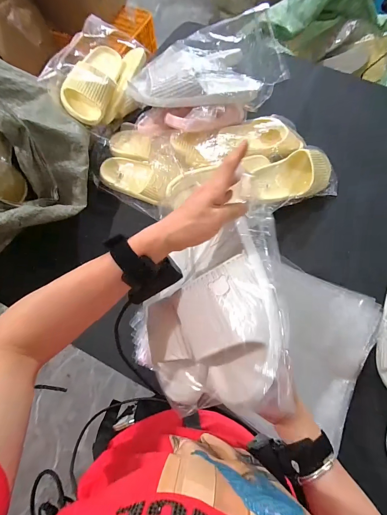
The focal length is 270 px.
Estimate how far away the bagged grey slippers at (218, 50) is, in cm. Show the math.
Edges: (136, 102), (279, 44)
Physical size: about 34.4 cm
Size in the image = sqrt((279 - 136)^2 + (102 - 44)^2) = 154 px
Depth = focal length * physical size / size in the image = 270 * 34.4 / 154 = 60.3 cm
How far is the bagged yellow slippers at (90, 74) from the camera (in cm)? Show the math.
Edges: (150, 14), (64, 109)
Physical size: about 31.0 cm
Size in the image = sqrt((150 - 64)^2 + (109 - 14)^2) = 128 px
Depth = focal length * physical size / size in the image = 270 * 31.0 / 128 = 65.4 cm
